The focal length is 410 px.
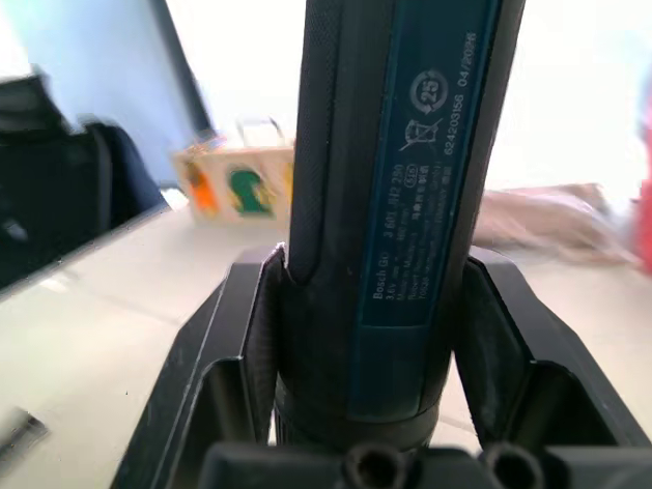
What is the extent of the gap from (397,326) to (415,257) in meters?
0.013

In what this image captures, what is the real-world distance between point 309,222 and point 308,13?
0.032m

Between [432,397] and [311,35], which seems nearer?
[311,35]

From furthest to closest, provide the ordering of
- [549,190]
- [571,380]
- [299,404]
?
[549,190] > [299,404] > [571,380]

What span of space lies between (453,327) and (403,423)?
0.86 inches

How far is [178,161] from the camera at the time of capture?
662 millimetres

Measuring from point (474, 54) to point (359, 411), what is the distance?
0.212ft

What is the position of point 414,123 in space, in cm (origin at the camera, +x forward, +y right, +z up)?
(5.9, 1.3, 1.8)

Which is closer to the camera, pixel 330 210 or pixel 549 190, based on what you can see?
pixel 330 210

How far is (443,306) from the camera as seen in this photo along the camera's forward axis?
71 millimetres

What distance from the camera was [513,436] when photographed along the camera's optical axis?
6.3 centimetres

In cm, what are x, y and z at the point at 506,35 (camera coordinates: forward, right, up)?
(5.7, 2.6, 3.0)

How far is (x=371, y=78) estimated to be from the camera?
0.190ft

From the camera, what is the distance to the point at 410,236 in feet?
0.211

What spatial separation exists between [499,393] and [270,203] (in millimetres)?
595

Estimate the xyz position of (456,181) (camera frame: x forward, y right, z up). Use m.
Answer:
(0.062, 0.020, 0.010)

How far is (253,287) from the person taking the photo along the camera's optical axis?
0.071m

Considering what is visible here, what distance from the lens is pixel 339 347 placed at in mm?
73

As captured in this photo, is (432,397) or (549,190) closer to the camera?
(432,397)

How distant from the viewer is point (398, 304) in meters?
0.069

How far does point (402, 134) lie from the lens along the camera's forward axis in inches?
2.34

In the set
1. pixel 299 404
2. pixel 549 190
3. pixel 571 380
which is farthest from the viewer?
pixel 549 190

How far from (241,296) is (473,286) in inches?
1.64
